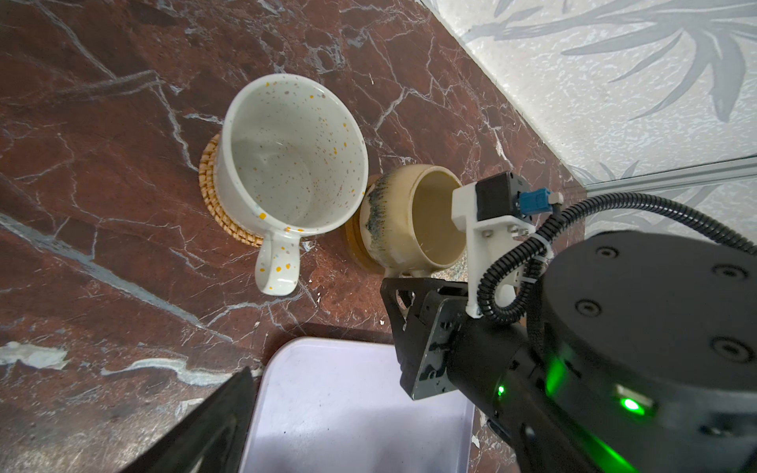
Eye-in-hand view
- How long is the white mug near [291, 155], as best you can tell?
- That's around 136 millimeters.
- What depth would a depth sensor at the camera report for the wooden coaster near [355, 250]?
- Looks like 282 millimeters.
- What's the distance between the white mug near [291, 155] and the wooden coaster near [355, 250]?
- It comes to 108 millimeters.
